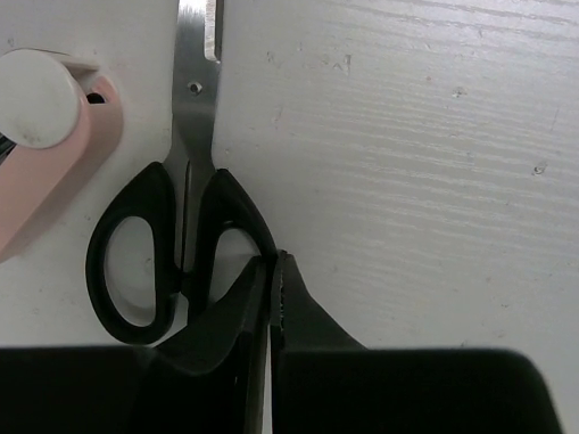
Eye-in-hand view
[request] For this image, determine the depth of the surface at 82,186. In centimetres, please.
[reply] Approximately 14.7 cm
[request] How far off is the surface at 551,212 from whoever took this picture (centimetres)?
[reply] Approximately 13.8 cm
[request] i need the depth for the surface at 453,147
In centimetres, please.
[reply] Approximately 13.6 cm
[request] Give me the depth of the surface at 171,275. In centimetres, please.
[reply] Approximately 14.9 cm
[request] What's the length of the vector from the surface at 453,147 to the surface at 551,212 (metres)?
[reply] Approximately 0.037 m
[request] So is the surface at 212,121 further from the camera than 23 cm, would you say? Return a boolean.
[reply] False
